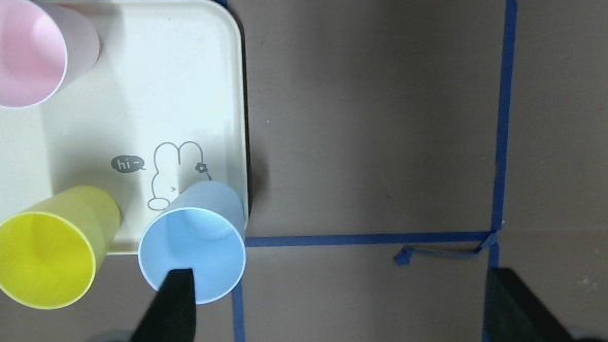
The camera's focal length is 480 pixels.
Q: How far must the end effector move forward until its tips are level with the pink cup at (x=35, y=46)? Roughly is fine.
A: approximately 23 cm
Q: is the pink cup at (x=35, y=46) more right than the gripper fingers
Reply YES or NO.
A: NO
